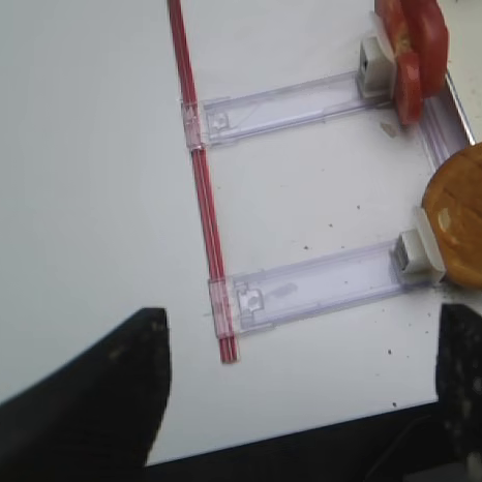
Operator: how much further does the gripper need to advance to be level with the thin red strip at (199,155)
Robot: approx. 26.2 cm
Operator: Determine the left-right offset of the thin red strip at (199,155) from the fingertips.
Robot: 7.2 cm to the left
